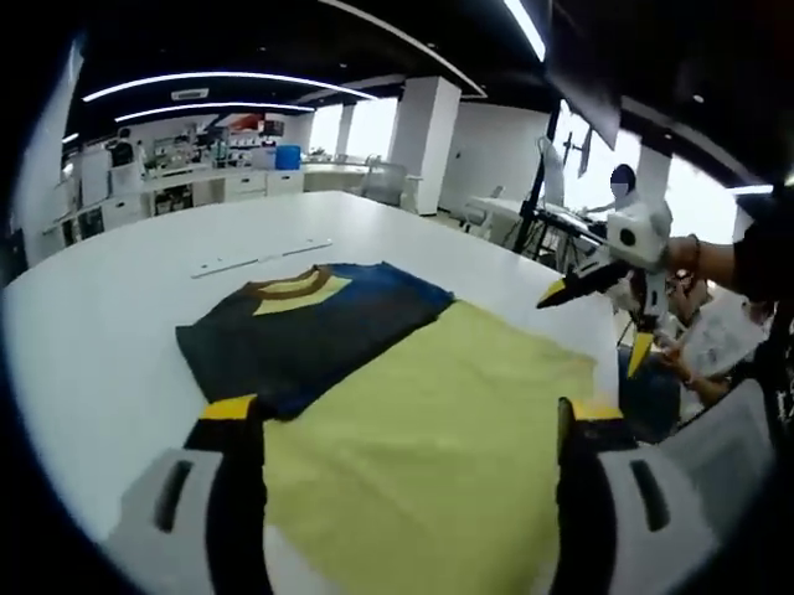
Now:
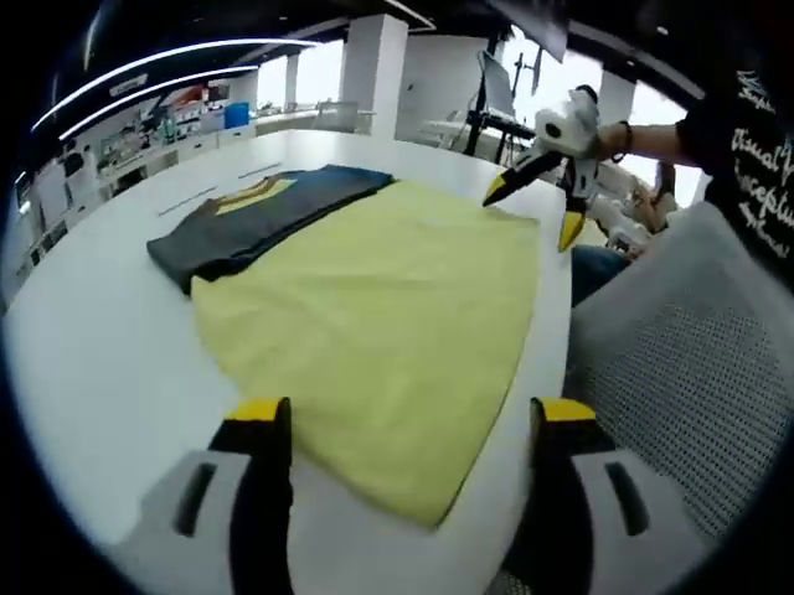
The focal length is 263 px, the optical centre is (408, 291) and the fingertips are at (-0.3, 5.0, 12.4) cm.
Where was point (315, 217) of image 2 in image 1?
[374, 352]
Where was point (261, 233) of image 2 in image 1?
[312, 368]
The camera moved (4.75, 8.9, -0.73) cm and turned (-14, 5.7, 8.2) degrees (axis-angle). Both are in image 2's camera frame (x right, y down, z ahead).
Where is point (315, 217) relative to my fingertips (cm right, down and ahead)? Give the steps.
In image 1: (374, 352)
Lens distortion: too large to triangulate
Depth by eye ≈ 28.0 cm
Right of the camera ≈ -10.6 cm
Down from the camera ≈ -8.5 cm
From the fingertips = (right, down, depth) - fingertips = (-10.6, -8.5, 28.0) - (-0.3, 5.0, 12.4) = (-10.3, -13.5, 15.6) cm
Would closing now pinch that exact spot? no
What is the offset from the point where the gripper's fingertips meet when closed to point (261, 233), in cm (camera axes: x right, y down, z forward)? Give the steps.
In image 1: (312, 368)
Lens distortion: too large to triangulate
Depth by eye ≈ 23.7 cm
Right of the camera ≈ -15.2 cm
Down from the camera ≈ -6.0 cm
From the fingertips = (right, down, depth) - fingertips = (-15.2, -6.0, 23.7) - (-0.3, 5.0, 12.4) = (-14.9, -11.0, 11.3) cm
Would closing now pinch that exact spot? no
